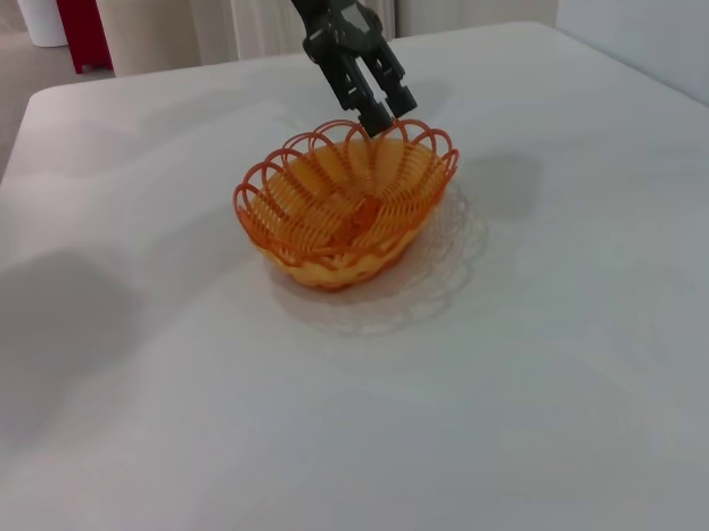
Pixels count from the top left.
distance the point at (543, 347) and the beige container near (162, 30)
In centimetres, please. Answer in a sentence. I'd say 157.8 cm.
Give an estimate of the distance between the point at (595, 251) and the point at (69, 148). In centimetres, please. Tell me briefly. Around 43.5 cm, point to point.
I'd like the distance from the camera to the point at (69, 148). In centimetres, please. Answer in a sentence. It's 59.1 cm away.
Need depth of the beige container near (162, 30) from the camera. In centimetres, please. Tell me briefly. Looks like 168.6 cm.
Estimate the camera's range to the point at (415, 26). In centimetres, please. Tell me briefly. 120.2 cm, roughly.
